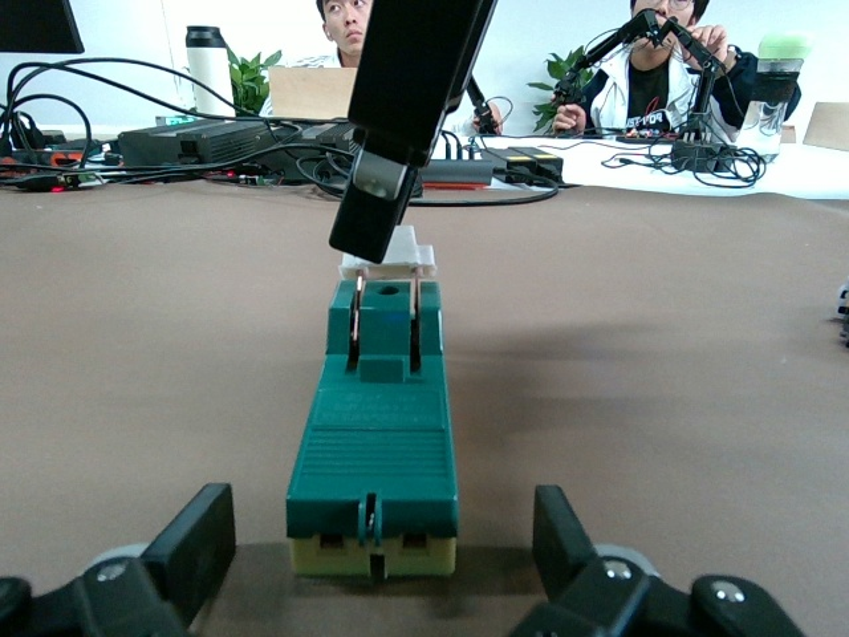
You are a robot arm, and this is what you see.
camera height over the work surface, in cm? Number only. 12.5
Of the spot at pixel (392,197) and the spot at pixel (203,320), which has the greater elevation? spot at pixel (392,197)
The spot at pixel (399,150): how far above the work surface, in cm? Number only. 10.3
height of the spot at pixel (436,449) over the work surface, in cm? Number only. 3.0
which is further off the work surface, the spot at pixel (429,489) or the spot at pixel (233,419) spot at pixel (429,489)
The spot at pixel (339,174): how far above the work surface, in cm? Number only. 1.8
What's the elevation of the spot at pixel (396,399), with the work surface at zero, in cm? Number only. 3.0
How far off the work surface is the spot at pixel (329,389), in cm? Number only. 3.1
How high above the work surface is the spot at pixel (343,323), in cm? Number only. 4.3
